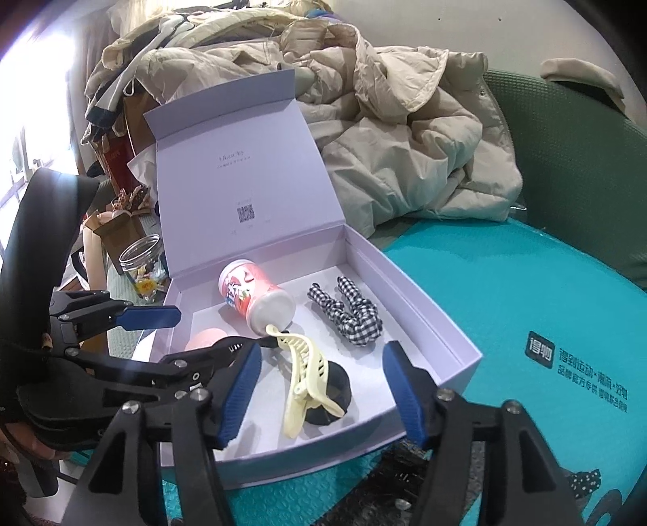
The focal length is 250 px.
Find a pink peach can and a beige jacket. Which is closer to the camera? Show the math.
Pink peach can: at (252, 297), depth ≈ 21.6 cm
Beige jacket: at (404, 134), depth ≈ 32.1 cm
Depths: 21.6 < 32.1
Closer to the camera: pink peach can
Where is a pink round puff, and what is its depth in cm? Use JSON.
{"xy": [206, 338], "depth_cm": 21.7}
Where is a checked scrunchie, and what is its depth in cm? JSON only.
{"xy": [362, 325], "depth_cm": 19.4}
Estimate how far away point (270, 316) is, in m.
0.22
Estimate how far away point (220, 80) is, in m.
0.27
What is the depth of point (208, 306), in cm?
29.1
